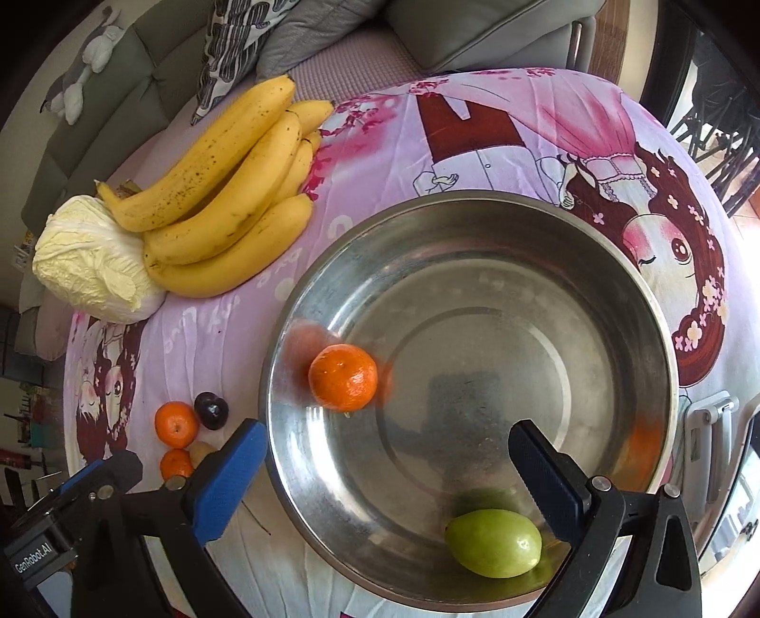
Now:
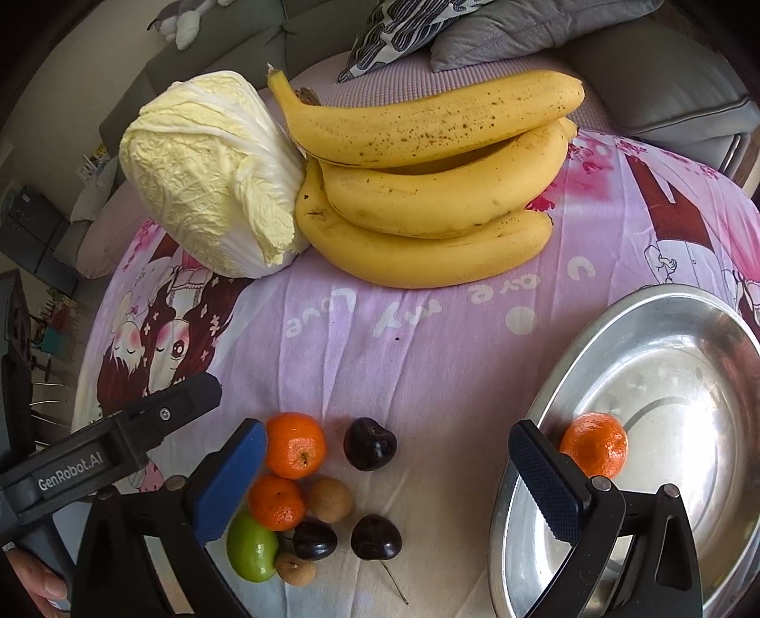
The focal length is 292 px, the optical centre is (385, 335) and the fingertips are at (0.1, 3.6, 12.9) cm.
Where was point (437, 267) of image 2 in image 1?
[228, 272]
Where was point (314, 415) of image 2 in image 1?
[186, 400]
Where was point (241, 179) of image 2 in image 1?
[98, 267]
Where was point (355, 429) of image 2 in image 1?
[197, 402]
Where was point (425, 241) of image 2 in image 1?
[212, 258]
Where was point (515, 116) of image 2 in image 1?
[228, 145]
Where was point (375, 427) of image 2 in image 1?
[210, 396]
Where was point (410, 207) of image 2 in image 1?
[188, 243]
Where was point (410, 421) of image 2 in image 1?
[232, 386]
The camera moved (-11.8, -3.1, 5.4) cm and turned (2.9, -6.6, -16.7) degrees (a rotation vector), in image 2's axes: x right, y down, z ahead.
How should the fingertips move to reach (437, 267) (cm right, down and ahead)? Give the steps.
Match in image 1: (228, 272)
Lens distortion: too large to triangulate
Estimated depth: about 17.2 cm
Right of the camera = (x - centre x) * depth / focal length = (437 - 385) * 17.2 / 292 = 3.1 cm
Down from the camera = (y - centre y) * depth / focal length = (267 - 335) * 17.2 / 292 = -4.0 cm
From the fingertips = (right, down, depth) - fingertips = (3.1, -4.0, 17.2) - (0.1, 3.6, 12.9) = (3.0, -7.6, 4.3) cm
Would closing now pinch that exact spot? no
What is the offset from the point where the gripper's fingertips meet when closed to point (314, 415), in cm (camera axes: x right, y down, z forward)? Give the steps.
Match in image 1: (186, 400)
Lens distortion: too large to triangulate
Estimated depth: about 17.7 cm
Right of the camera: about -4.5 cm
Down from the camera: about 5.1 cm
From the fingertips = (right, down, depth) - fingertips = (-4.5, 5.1, 17.7) - (0.1, 3.6, 12.9) = (-4.6, 1.5, 4.8) cm
Would closing now pinch that exact spot? no
